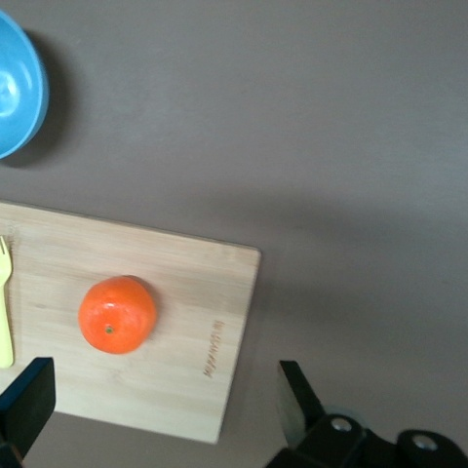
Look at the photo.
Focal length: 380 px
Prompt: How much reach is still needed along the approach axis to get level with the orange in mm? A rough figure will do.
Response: 188 millimeters

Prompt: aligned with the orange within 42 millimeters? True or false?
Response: false

